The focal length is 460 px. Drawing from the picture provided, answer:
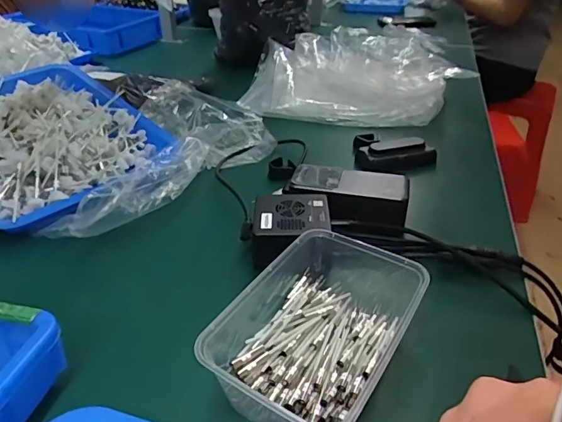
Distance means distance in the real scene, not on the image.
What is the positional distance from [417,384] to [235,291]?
0.681 ft

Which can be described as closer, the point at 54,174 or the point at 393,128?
the point at 54,174

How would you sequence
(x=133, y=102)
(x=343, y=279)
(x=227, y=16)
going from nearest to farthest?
(x=343, y=279)
(x=133, y=102)
(x=227, y=16)

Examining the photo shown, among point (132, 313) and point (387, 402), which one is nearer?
point (387, 402)

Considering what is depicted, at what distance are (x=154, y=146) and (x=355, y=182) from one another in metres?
0.297

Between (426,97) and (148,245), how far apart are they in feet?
1.869

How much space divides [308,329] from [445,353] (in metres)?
0.119

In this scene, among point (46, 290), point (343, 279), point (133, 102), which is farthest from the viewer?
point (133, 102)

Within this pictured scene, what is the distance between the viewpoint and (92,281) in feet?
1.545

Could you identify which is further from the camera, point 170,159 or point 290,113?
point 290,113

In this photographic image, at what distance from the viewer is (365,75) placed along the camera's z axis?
890 mm

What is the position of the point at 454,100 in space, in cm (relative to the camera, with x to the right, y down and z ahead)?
(33.1, -21.1, 87.3)

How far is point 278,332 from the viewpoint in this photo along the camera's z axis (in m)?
0.358

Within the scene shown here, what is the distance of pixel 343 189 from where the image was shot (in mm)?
501

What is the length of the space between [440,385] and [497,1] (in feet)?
6.562

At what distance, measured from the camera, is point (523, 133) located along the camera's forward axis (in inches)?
85.89

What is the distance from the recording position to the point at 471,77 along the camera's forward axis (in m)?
0.904

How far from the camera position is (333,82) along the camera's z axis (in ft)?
2.970

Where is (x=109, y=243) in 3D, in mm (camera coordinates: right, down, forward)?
(-184, 35, 490)

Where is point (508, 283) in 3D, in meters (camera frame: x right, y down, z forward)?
(0.218, 0.070, 0.437)

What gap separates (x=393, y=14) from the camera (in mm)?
2293

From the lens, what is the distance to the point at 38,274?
0.469 metres

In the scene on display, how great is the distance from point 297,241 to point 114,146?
12.89 inches
